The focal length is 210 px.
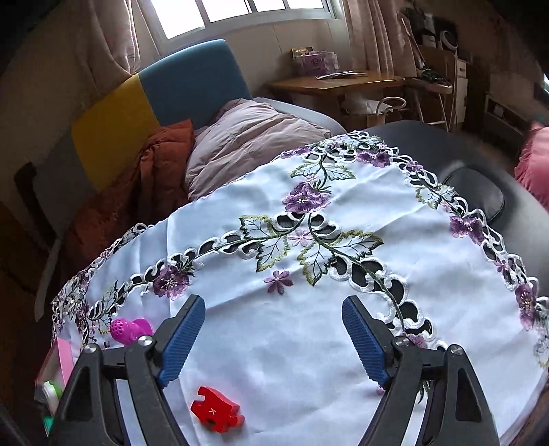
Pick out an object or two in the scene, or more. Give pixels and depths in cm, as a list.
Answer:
- white embroidered tablecloth [309,343]: 16.8 cm
- magenta toy [130,328]: 18.6 cm

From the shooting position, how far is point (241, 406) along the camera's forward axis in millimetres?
142

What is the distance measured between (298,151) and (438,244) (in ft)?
0.926

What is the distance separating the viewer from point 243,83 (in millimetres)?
669

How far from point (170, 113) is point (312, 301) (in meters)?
0.808

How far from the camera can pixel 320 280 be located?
205 millimetres

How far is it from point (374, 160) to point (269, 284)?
0.856 ft

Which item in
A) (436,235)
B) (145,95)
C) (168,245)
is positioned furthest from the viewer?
(145,95)

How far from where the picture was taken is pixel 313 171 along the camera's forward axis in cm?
31.5

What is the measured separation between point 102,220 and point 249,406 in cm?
68.5

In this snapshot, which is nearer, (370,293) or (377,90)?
(370,293)

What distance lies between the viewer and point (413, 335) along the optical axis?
141mm

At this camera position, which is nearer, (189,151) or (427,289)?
(427,289)

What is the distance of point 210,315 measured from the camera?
20.8 cm

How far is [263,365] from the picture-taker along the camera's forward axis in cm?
16.5

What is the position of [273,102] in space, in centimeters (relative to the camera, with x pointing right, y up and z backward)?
(0.1, 51.8, -67.2)

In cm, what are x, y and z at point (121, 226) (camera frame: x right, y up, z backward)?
(-41.8, 3.6, -47.2)

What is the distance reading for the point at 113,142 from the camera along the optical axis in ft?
1.890
